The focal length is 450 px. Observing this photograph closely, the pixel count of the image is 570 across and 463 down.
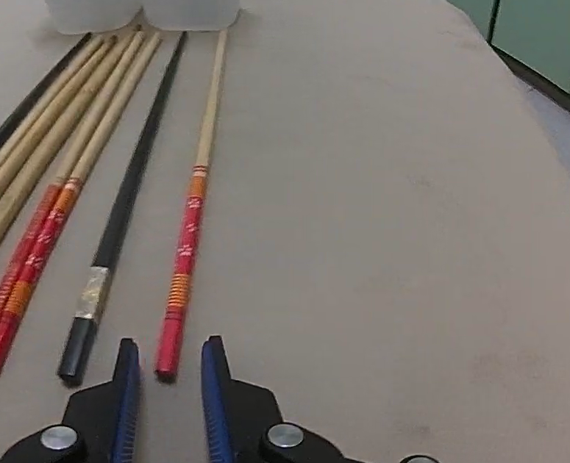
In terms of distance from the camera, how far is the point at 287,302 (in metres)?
0.139

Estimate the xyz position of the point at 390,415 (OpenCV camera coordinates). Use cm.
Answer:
(3.2, 5.0, 11.6)

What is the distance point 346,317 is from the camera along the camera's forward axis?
137 mm

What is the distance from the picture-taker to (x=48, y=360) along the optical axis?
0.117 m

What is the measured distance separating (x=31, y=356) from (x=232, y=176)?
0.101 metres

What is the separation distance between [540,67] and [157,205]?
5.102ft

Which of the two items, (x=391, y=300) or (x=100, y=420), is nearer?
(x=100, y=420)

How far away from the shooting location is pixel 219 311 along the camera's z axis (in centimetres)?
13.5

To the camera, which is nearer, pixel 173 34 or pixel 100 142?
pixel 100 142

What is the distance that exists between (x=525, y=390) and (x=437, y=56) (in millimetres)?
219

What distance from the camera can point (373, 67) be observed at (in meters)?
0.249

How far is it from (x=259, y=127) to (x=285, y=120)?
1.4 cm

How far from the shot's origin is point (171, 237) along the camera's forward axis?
0.154 m

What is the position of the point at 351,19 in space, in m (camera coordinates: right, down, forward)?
(0.056, -0.152, 0.303)

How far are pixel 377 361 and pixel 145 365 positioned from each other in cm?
6.7

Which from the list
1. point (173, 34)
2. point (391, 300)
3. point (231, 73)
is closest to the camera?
point (391, 300)

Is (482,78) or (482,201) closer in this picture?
(482,201)

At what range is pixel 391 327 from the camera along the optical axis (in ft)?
0.444

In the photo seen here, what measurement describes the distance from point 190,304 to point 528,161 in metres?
0.175

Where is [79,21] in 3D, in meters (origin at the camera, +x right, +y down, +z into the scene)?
(-0.137, -0.151, 0.269)

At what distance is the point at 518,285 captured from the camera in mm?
149

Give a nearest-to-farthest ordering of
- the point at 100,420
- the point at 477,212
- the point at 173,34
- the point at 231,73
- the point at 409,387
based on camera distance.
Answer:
the point at 100,420 < the point at 409,387 < the point at 477,212 < the point at 231,73 < the point at 173,34

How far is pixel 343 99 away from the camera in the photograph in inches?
8.74
